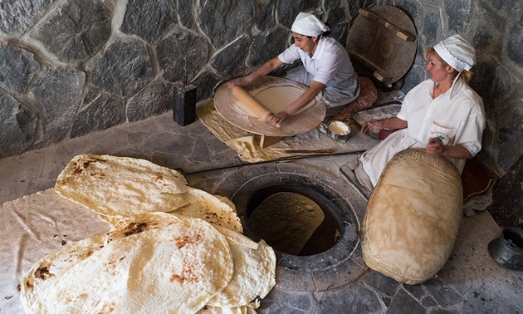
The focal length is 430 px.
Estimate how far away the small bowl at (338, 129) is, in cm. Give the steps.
Edges: (326, 130), (351, 130)
True size ≈ 25.5 cm
Size in pixels = 351 − 326 = 25 px
Depth = focal length × true size / size in pixels = 430 × 25.5 / 25 = 438.6 cm
